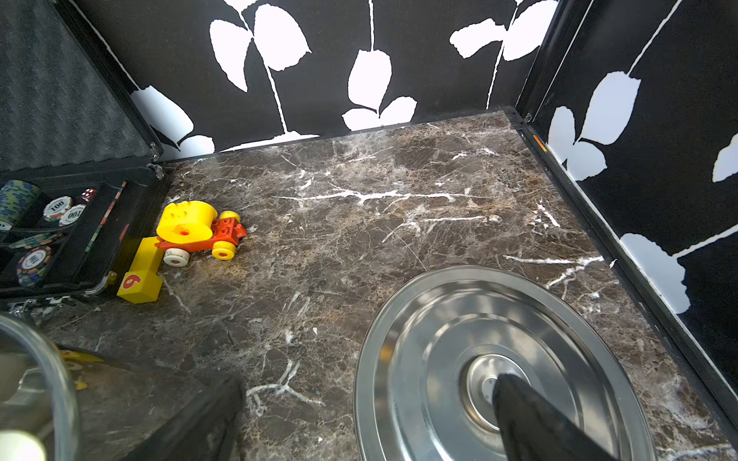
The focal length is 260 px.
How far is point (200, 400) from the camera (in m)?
0.076
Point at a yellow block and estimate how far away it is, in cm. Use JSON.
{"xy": [139, 289], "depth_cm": 30.9}
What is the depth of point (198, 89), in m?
0.418
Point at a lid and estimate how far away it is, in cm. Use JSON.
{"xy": [470, 324], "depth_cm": 27.3}
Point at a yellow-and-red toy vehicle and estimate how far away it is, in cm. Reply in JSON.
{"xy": [190, 229], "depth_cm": 31.9}
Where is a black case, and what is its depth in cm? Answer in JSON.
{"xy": [78, 138], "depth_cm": 39.3}
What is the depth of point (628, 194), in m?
0.363
